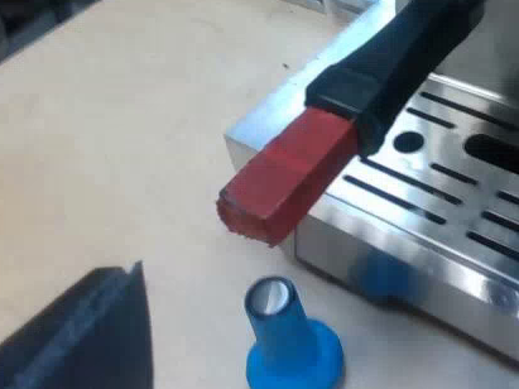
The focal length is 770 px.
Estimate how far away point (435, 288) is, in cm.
38.2
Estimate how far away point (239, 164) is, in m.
0.488
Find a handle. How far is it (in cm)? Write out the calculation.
Position in the image: (413, 51)
Edge pixels: (327, 68), (393, 122)
Size in pixels = √((393 − 327)² + (122 − 68)²) = 85 px
Physical size ≈ 2.9 cm
Distance = focal length × physical size / size in pixels = 770 × 2.9 / 85 = 26.3 cm
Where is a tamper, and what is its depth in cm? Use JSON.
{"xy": [287, 341], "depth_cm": 36.5}
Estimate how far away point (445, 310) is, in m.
0.388
